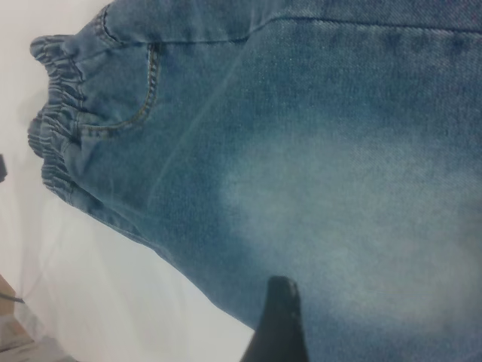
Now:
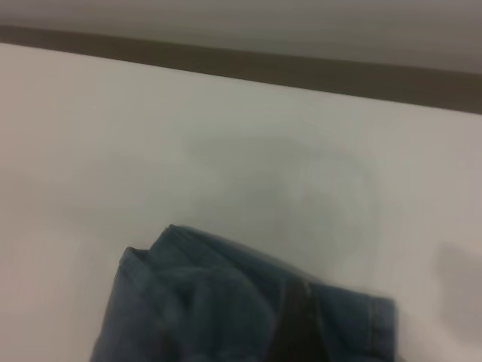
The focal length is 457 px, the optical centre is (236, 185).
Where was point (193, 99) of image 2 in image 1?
out of view
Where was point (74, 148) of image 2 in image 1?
out of view
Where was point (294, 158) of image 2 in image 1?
out of view
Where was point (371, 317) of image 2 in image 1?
out of view
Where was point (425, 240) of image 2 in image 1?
out of view
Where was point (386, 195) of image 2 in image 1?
out of view
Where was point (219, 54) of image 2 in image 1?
out of view
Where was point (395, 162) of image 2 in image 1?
out of view
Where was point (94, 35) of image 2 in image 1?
out of view
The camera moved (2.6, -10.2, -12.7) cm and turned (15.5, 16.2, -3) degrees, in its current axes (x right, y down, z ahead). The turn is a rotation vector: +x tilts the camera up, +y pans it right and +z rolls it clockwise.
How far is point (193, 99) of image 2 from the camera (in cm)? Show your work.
In image 1: out of view, so can't triangulate
Estimated depth: about 47.0 cm
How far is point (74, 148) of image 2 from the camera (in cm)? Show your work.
In image 1: out of view, so can't triangulate
Estimated depth: about 52.7 cm
